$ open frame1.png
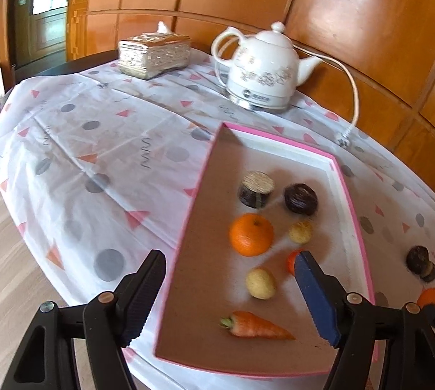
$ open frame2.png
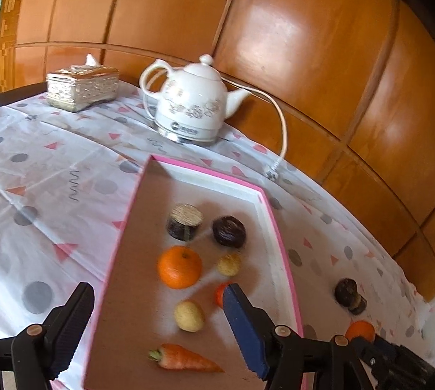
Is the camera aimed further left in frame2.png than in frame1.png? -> no
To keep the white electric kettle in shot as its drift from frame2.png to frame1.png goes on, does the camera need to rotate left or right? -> right
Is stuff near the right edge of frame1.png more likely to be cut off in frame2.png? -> no
